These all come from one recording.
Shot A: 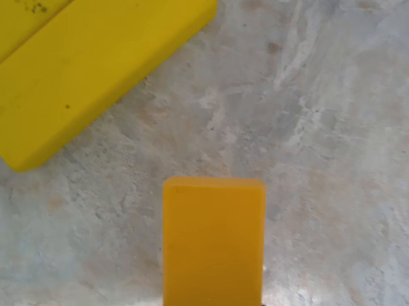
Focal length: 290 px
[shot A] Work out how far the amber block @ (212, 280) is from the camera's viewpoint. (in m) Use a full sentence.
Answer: The amber block @ (212, 280) has a depth from the camera of 0.076 m.
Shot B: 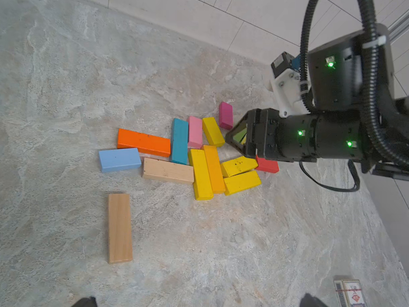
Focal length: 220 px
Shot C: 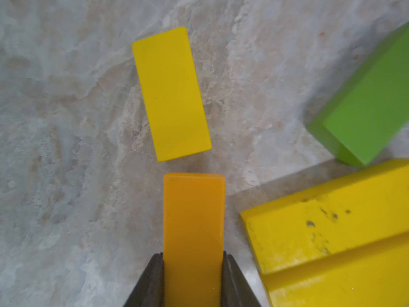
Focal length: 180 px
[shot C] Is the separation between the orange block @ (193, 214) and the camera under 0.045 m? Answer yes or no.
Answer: No
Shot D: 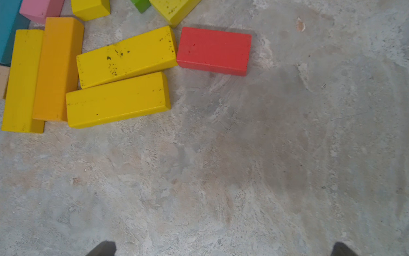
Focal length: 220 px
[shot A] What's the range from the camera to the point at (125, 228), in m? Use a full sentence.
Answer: The picture puts the point at (125, 228) at a depth of 0.107 m.
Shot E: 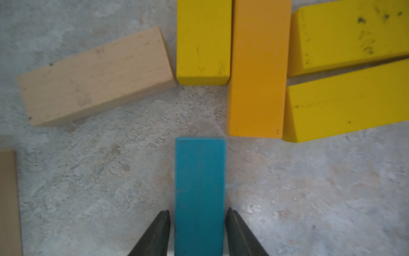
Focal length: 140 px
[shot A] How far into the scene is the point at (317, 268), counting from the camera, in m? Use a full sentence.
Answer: The distance from the camera to the point at (317, 268) is 0.110 m.
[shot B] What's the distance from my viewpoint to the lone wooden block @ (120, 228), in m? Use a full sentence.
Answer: The lone wooden block @ (120, 228) is at a depth of 0.289 m.
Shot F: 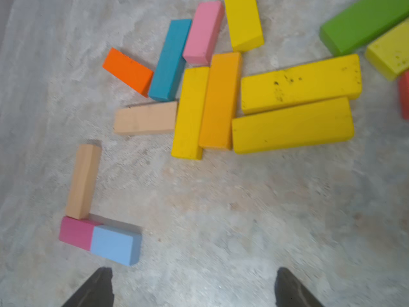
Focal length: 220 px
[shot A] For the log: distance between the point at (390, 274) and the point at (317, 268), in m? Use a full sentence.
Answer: Going straight from the point at (390, 274) to the point at (317, 268) covers 0.029 m.
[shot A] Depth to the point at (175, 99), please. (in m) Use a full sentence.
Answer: The distance between the lens and the point at (175, 99) is 0.103 m.
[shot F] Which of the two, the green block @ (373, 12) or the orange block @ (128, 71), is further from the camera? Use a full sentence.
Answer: Comparing the green block @ (373, 12) with the orange block @ (128, 71), the object at greater depth is the orange block.
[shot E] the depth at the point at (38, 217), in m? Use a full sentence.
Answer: The point at (38, 217) has a depth from the camera of 0.095 m.
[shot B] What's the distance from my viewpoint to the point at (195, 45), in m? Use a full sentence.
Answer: The range from the camera to the point at (195, 45) is 0.580 m.
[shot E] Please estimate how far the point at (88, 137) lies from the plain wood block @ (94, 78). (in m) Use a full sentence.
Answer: The vector from the point at (88, 137) to the plain wood block @ (94, 78) has a length of 0.035 m.
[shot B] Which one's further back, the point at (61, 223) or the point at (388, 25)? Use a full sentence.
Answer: Ranking the point at (61, 223) and the point at (388, 25) by depth, the farther comes out as the point at (388, 25).
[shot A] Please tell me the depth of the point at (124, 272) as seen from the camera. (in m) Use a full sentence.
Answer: The z-distance from the camera to the point at (124, 272) is 0.109 m.
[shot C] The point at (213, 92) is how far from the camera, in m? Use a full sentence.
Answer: Seen from the camera, the point at (213, 92) lies at a depth of 0.105 m.
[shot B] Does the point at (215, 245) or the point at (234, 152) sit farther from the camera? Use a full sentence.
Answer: When the point at (215, 245) and the point at (234, 152) are compared by camera distance, the farther is the point at (234, 152).
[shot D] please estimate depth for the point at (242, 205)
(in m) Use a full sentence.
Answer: The depth at the point at (242, 205) is 0.181 m.
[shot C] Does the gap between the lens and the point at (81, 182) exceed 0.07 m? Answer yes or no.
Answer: Yes
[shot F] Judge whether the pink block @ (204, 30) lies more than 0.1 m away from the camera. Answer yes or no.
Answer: Yes
